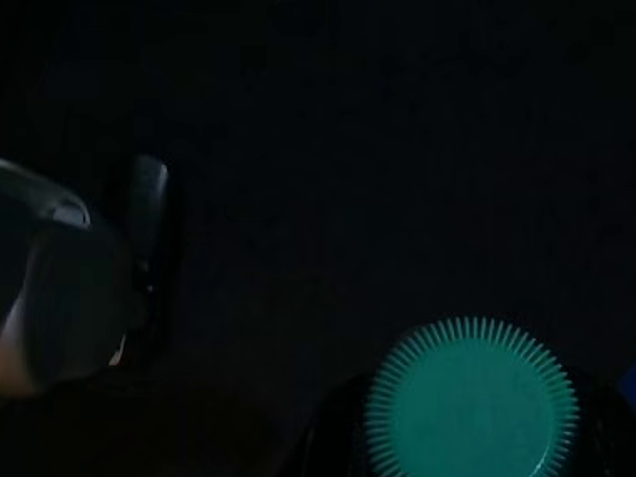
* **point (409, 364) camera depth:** 0.085 m
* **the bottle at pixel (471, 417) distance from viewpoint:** 0.081 m
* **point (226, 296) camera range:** 0.614 m
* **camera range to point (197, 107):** 0.605 m
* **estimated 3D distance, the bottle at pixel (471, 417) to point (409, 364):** 0.010 m
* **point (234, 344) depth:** 0.616 m
